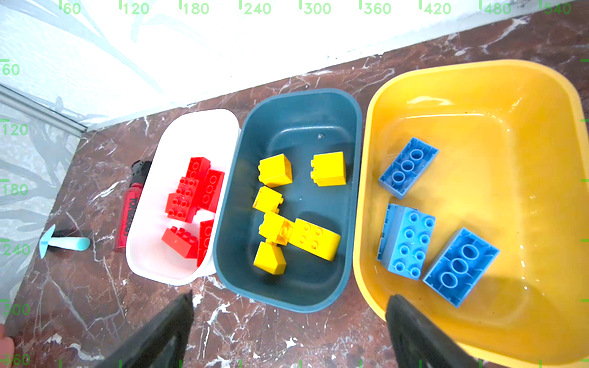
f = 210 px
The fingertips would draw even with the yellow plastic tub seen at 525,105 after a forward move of 6.1 inches.
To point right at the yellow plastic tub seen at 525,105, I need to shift 9.6 inches to the right and 2.4 inches up.
